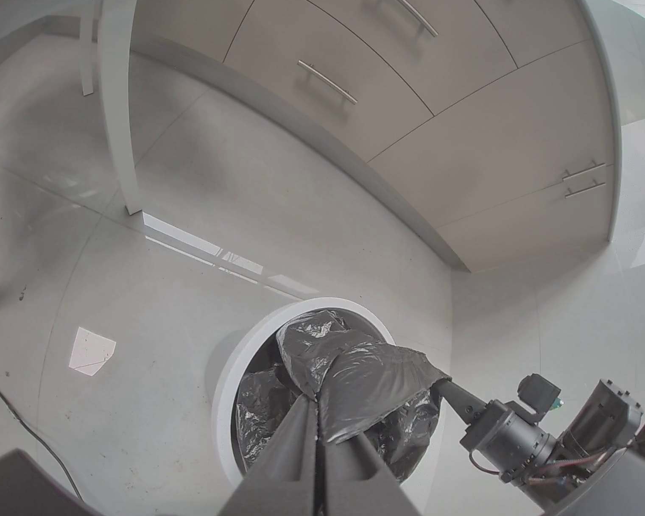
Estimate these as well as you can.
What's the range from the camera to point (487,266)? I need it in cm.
Roughly 87.0 cm from the viewpoint.
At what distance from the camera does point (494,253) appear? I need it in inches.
Somewhere near 30.7 in.
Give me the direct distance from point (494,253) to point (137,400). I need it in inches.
The distance is about 46.3 in.
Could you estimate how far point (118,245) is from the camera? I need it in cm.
28.4 cm from the camera.
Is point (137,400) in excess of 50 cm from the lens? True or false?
false
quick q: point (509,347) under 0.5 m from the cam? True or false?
false
